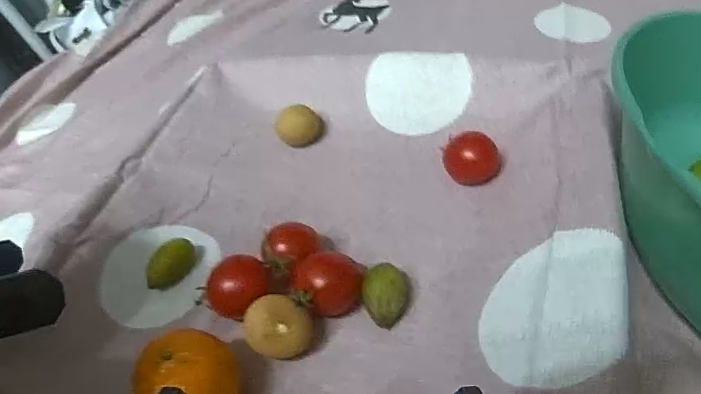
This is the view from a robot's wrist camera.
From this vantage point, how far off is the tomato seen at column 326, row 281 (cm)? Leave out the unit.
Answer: 20.3
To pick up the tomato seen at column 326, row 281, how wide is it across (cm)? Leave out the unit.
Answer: 3.0
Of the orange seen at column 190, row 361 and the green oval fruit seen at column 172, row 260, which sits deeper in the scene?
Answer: green oval fruit
